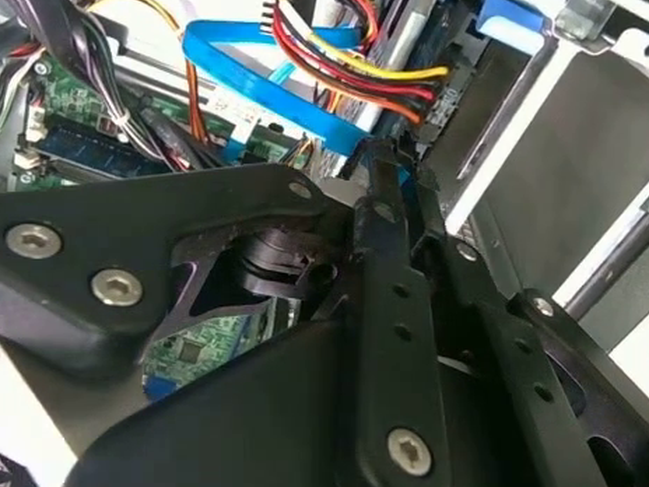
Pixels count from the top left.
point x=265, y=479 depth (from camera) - 6.2 cm
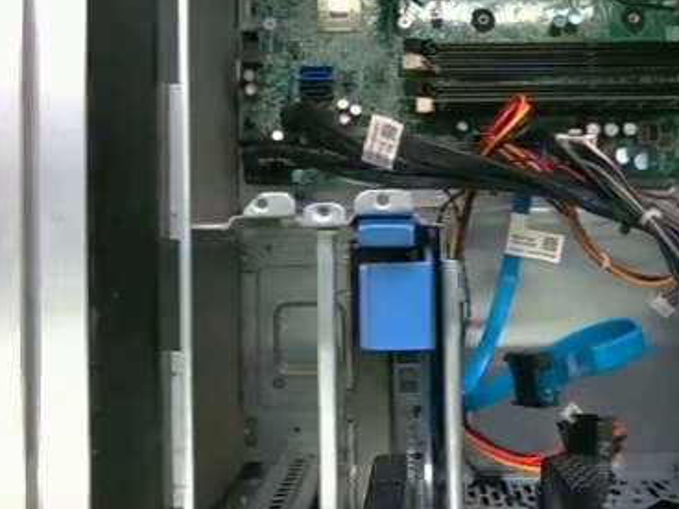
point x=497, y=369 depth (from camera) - 37.2 cm
